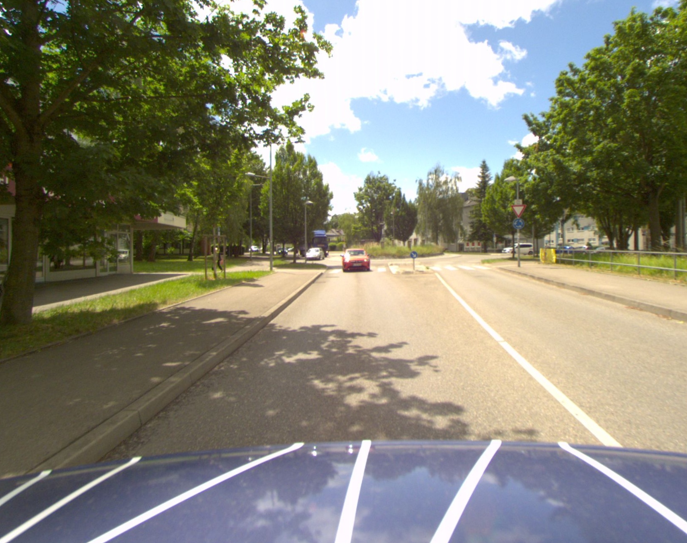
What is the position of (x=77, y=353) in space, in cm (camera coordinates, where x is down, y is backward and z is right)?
(119, -603, -391)

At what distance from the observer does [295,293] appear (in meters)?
12.8

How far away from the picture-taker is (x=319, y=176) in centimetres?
3196

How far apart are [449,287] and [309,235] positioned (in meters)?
20.2

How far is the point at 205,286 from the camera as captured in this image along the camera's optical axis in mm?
14485

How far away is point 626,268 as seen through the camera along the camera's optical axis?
50.2 ft

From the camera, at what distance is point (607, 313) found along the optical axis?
26.7ft

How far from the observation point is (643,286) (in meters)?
11.4

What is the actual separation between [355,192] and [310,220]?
47326 mm

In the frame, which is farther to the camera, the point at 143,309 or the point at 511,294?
the point at 511,294

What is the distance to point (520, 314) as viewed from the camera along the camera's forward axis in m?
8.60

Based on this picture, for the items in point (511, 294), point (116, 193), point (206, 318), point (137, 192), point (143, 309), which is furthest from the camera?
point (511, 294)

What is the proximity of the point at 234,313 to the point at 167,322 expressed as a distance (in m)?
1.47

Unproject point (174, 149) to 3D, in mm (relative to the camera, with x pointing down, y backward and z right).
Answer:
(-2062, -6559, -2834)

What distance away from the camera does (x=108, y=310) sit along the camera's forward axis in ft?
32.6

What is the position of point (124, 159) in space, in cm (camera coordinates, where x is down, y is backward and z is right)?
(-191, -670, -372)

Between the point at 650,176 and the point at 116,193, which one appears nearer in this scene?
the point at 116,193

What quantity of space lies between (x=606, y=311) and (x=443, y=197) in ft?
212

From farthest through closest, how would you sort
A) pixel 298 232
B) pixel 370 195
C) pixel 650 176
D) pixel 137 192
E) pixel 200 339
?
pixel 370 195 → pixel 298 232 → pixel 650 176 → pixel 200 339 → pixel 137 192

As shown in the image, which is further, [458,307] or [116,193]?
[458,307]

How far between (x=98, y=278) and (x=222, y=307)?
13.5 metres

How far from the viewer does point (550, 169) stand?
21243mm

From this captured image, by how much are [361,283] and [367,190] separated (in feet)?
203
